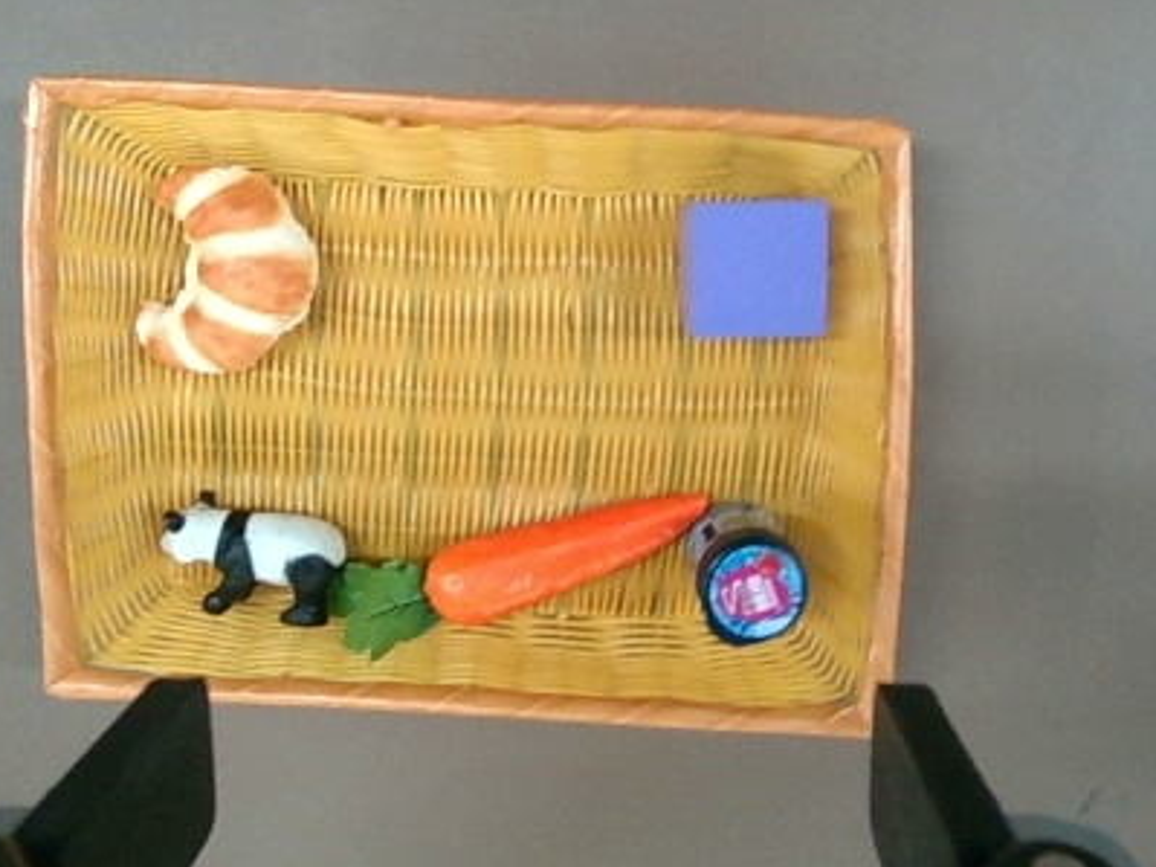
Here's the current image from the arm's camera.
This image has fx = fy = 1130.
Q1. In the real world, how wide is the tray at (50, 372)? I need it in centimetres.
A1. That'd be about 27.7 cm.

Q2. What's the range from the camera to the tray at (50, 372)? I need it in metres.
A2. I'd say 0.509 m.

